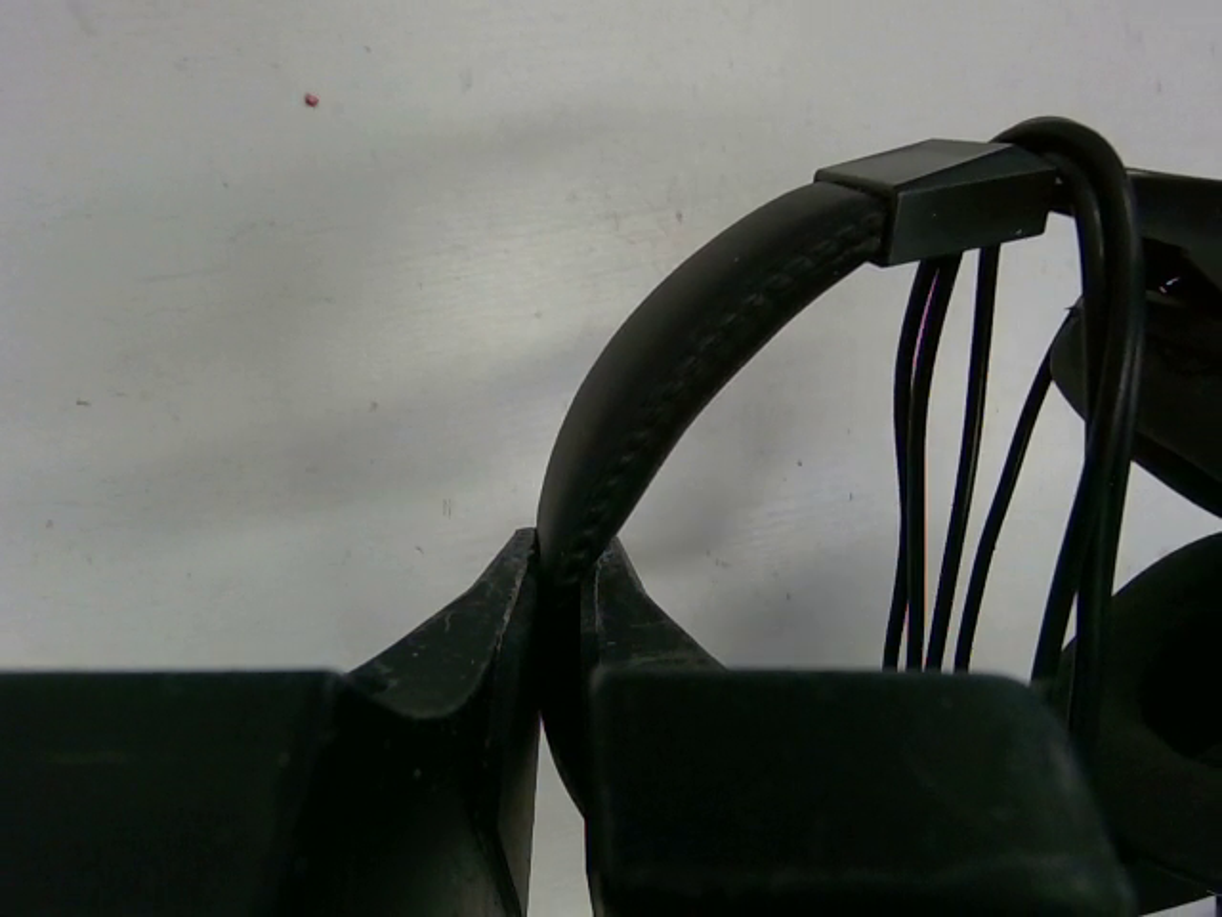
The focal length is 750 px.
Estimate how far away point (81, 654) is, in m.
0.26
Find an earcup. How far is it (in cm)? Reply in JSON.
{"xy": [1165, 765], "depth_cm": 14.7}
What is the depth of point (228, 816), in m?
0.03
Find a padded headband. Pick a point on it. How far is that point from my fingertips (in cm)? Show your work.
Where the fingertips would meet: pixel (569, 550), depth ≈ 14.9 cm
Padded headband: pixel (707, 325), depth ≈ 10.0 cm
Forward = object depth − fingertip depth = 10.0 − 14.9 = -4.9 cm
Right of the fingertips ≈ 2.0 cm
Down from the fingertips ≈ -3.5 cm
Total distance = √(forward² + right² + down²) = √((-4.9)² + 2.0² + (-3.5)²) = 6.3 cm
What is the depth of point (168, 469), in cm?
25.9
